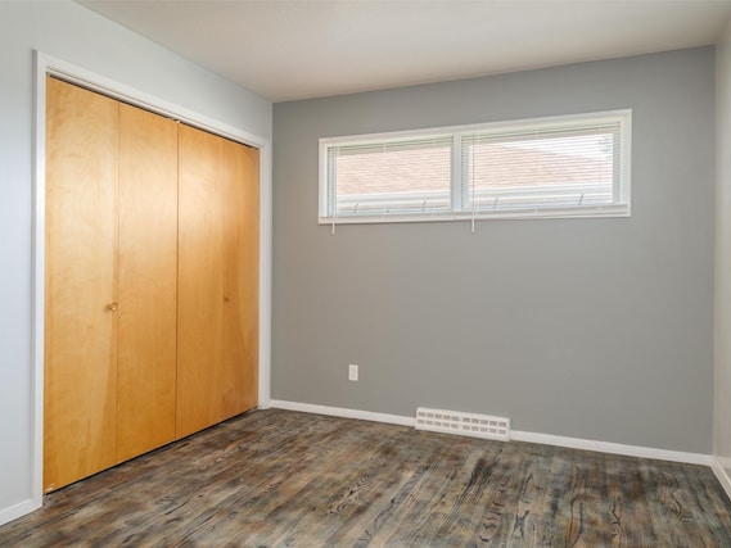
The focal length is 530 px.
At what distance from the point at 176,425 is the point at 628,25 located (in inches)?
141

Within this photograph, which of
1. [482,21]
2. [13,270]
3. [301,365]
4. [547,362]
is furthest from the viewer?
[301,365]

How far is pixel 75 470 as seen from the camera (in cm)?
275

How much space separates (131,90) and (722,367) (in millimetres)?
3649

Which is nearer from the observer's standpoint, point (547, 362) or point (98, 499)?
point (98, 499)

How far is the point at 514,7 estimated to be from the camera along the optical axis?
272 cm

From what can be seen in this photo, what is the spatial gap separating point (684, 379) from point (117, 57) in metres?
3.79

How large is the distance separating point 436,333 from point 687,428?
1.63 meters

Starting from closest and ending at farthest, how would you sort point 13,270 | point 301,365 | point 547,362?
point 13,270 < point 547,362 < point 301,365

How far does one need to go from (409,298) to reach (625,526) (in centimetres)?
197

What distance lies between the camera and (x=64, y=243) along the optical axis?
267 centimetres

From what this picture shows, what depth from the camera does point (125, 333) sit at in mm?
3050

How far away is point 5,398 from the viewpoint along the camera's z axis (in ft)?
7.74

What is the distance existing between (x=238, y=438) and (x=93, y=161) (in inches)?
77.0

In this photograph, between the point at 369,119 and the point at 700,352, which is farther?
the point at 369,119

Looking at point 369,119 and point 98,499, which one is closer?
point 98,499

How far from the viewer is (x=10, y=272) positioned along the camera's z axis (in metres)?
2.37

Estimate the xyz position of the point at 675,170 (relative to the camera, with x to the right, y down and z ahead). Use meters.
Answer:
(1.87, -0.63, 3.26)

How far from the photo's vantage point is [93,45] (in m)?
2.79

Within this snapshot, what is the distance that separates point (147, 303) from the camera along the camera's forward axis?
3.20 m

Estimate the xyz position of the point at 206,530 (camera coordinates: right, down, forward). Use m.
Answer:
(-0.70, 1.13, 2.33)

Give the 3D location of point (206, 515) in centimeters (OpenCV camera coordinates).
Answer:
(-74, 112, 247)

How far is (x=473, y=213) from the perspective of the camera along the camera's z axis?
3.74m
